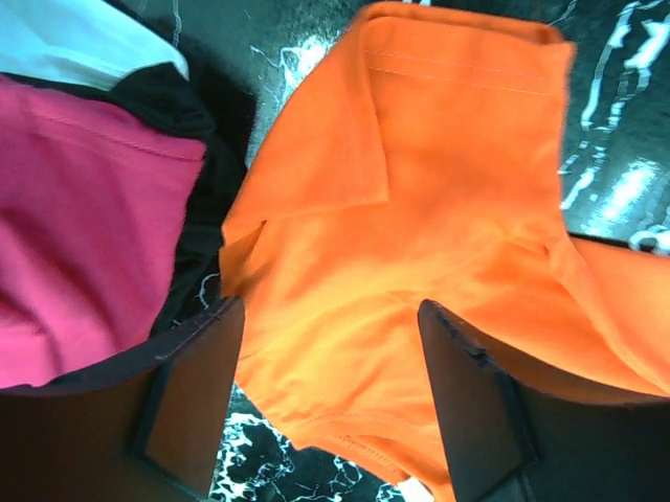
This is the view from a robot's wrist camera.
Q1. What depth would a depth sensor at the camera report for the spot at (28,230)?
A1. 13.2 centimetres.

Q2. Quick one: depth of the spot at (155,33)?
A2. 17.4 centimetres.

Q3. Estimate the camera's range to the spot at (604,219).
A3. 18.6 centimetres.

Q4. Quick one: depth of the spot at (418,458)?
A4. 29.9 centimetres.

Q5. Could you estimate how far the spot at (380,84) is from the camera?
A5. 17.0 centimetres.

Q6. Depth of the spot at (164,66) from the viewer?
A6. 16.1 centimetres.

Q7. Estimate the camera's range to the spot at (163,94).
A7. 16.0 centimetres.

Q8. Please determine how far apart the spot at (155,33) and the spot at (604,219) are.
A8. 21.6 centimetres.

